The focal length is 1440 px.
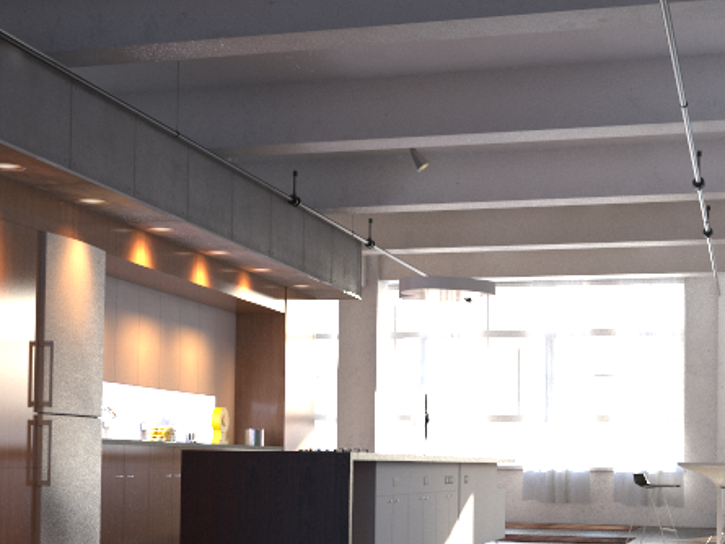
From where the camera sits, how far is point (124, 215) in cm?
1082

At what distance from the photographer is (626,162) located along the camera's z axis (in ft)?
46.1

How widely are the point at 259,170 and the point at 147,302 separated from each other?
8.61ft

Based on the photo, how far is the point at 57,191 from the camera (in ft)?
32.4

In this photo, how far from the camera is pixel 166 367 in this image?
13.3 metres

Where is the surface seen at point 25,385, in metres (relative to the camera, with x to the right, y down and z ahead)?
(-2.25, 0.75, 9.51)

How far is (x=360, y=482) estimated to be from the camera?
10086 mm

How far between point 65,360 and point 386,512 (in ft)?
8.34

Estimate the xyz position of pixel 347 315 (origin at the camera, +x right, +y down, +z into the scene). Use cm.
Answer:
(-21, 62, 2046)

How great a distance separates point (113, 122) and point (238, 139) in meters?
2.21

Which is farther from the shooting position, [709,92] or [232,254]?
[232,254]

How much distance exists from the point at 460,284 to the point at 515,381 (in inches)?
325

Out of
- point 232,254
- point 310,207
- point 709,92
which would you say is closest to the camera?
point 709,92

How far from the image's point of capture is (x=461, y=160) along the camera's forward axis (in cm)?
1447

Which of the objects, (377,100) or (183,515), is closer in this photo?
(183,515)

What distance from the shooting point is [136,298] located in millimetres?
12669

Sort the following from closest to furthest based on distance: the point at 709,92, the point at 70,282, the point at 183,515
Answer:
the point at 183,515
the point at 70,282
the point at 709,92

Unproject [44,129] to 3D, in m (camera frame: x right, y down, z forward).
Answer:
(-1.95, -0.87, 8.88)

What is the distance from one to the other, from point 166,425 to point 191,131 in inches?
127

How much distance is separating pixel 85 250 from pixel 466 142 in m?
3.28

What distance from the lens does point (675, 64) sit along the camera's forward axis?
8746 mm

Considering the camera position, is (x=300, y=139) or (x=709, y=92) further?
(x=300, y=139)

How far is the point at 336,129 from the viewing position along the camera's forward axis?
38.6 ft
